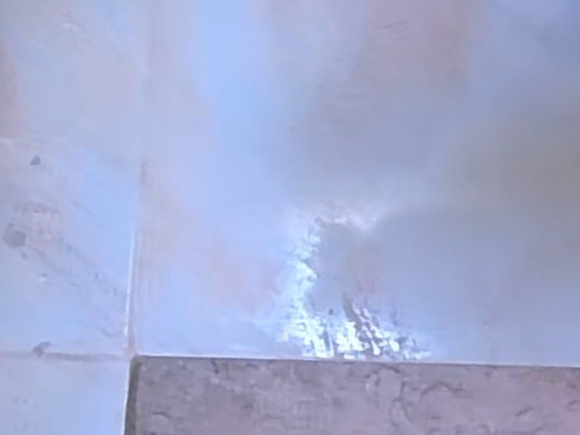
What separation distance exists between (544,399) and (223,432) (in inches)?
8.05

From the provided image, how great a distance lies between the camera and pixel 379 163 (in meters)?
0.479

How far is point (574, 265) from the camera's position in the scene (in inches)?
18.38

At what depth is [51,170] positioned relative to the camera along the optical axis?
48.7 cm

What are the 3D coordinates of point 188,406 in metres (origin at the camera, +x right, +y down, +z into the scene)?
(-0.063, 0.118, 0.487)

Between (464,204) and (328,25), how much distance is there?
0.479ft

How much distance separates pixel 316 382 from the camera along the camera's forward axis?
1.604ft

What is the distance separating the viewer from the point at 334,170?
1.573 feet

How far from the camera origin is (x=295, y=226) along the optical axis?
477 millimetres

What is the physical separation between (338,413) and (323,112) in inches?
7.62

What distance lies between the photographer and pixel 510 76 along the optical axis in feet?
1.583

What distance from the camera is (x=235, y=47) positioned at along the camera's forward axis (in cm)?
48.7

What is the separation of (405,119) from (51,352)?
0.864 ft

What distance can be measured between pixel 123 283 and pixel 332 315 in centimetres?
13.1

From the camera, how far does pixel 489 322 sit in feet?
1.521

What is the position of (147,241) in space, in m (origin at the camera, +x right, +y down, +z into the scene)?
(-0.089, 0.015, 0.479)

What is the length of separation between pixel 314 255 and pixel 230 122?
10.1 centimetres

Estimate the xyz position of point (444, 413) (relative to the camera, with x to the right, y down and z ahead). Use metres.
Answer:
(0.098, 0.123, 0.478)
